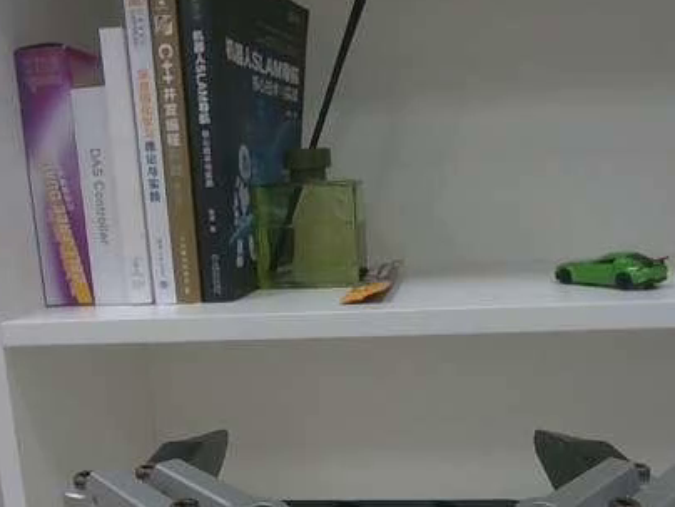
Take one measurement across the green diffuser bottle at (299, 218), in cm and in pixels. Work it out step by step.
Physical size ≈ 9.0 cm
Edges: (257, 221), (362, 215)
Apparent size = √((362 - 257)² + (221 - 215)²) = 105 px
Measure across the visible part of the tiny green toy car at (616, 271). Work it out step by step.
Physical size ≈ 7.8 cm
Edges: (557, 271), (667, 271)
Apparent size = 667 - 557 = 110 px
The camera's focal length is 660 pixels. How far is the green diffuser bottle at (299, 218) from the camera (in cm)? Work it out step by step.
Distance from the camera = focal length × physical size / apparent size = 660 × 9.0 / 105 = 56.6 cm
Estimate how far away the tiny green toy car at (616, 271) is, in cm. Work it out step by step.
Distance from the camera = focal length × physical size / apparent size = 660 × 7.8 / 110 = 46.8 cm
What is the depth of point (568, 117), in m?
0.63
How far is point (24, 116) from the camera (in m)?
0.51
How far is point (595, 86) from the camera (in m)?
0.62
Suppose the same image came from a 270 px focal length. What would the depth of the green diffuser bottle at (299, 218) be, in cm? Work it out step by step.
Distance from the camera = focal length × physical size / apparent size = 270 × 9.0 / 105 = 23.1 cm
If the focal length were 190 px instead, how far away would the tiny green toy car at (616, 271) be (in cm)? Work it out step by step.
Distance from the camera = focal length × physical size / apparent size = 190 × 7.8 / 110 = 13.5 cm
